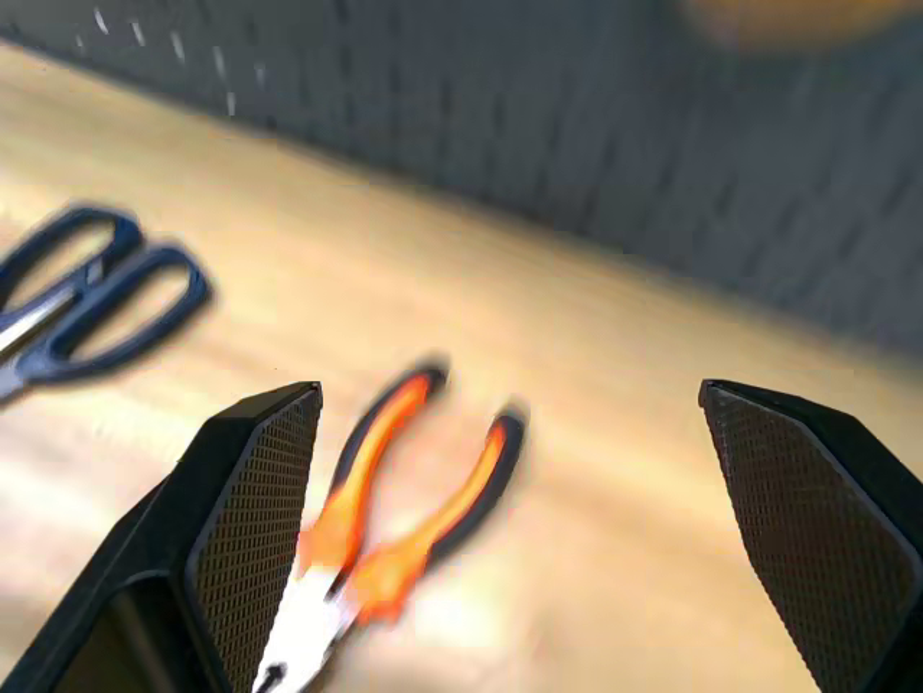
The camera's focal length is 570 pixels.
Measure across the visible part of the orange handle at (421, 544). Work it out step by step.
True size ~ 8.7 cm
Edge pixels: (358, 612), (524, 435)
Size in the image = sqrt((524 - 358)**2 + (612 - 435)**2) = 243 px
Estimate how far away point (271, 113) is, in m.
0.29
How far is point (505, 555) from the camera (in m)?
0.20
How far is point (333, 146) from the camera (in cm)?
28.8
